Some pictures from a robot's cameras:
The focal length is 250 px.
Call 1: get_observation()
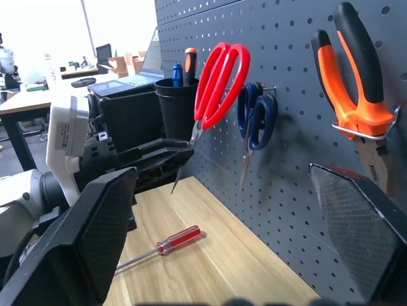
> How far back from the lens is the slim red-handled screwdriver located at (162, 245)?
43.6 centimeters.
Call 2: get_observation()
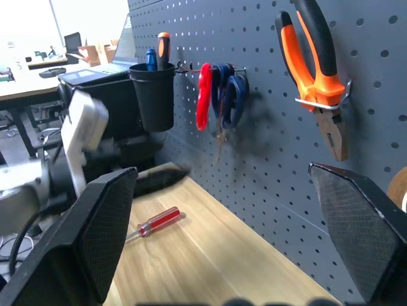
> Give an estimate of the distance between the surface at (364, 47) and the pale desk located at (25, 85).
143.3 centimeters.
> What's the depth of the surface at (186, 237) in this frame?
43.7 centimeters.
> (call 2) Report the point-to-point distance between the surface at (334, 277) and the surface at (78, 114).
34.7 centimeters.
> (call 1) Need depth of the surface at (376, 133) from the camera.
18.5 centimeters.
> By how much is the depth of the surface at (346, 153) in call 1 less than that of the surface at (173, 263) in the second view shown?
15.0 centimeters.
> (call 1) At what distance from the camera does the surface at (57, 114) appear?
17.1 centimeters.
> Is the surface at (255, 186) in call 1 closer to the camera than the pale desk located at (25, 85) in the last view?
Yes.
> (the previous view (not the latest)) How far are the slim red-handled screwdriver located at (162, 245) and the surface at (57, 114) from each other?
32.6 centimeters.
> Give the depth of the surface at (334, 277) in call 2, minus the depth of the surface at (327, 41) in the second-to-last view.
9.8 centimeters.
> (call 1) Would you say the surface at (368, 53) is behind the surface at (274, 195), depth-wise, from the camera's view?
No.
